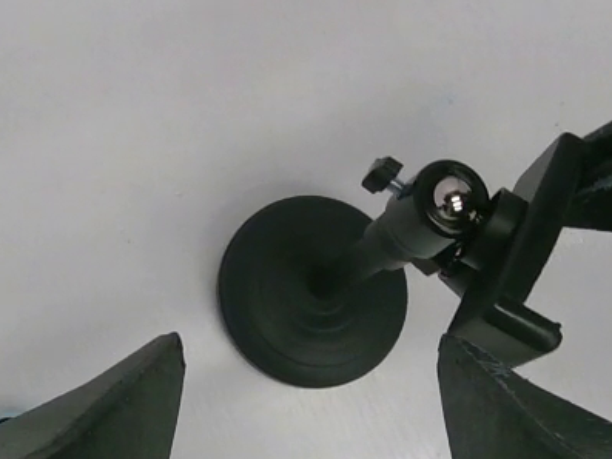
Given pixel (500, 180) and pixel (37, 187), return the one closer to the camera. pixel (37, 187)
Given pixel (457, 330) and pixel (50, 247), return the one closer to the camera. pixel (457, 330)
Given pixel (543, 119) and pixel (310, 291), return the one closer to the camera. pixel (310, 291)
Could you check if pixel (316, 344) is closer to the camera than 0.78 m? Answer yes or no. Yes
how far pixel (310, 291) from pixel (543, 119)
Give it in meters. 0.204
